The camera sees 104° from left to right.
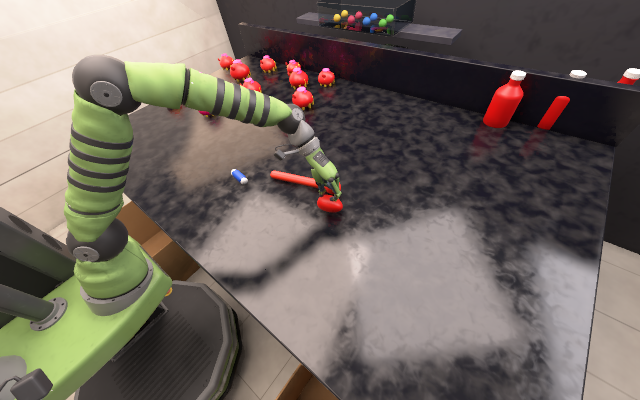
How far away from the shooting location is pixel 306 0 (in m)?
1.63

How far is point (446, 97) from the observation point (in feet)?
3.71

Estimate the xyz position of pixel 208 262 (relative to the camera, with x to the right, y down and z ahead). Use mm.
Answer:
(-331, 186, 745)

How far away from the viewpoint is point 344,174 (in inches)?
36.54

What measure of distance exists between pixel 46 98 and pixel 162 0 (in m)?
1.04

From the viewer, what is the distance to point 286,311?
2.080 ft

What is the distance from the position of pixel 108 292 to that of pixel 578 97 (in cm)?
157.8

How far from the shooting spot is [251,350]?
1264mm

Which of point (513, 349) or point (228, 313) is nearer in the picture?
point (513, 349)

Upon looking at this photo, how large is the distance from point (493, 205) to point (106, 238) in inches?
42.38

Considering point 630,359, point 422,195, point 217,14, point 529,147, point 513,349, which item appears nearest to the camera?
point 513,349

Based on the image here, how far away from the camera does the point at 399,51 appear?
1130 millimetres

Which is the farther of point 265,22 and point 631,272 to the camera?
point 265,22

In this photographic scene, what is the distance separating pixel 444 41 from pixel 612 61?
640mm

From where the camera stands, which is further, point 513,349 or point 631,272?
point 631,272

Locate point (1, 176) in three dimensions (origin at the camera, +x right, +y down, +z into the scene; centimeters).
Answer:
(-203.1, -15.0, 160.1)

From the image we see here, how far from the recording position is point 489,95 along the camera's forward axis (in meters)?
1.02

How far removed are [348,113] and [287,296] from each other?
87.5cm

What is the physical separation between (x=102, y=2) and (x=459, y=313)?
100.11 inches

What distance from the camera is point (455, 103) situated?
44.29 inches

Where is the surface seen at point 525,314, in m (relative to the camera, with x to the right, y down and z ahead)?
(0.474, 0.264, 0.579)

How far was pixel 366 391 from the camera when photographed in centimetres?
51.7

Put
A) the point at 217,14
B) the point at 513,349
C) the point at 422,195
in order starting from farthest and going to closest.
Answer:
the point at 217,14 > the point at 422,195 > the point at 513,349
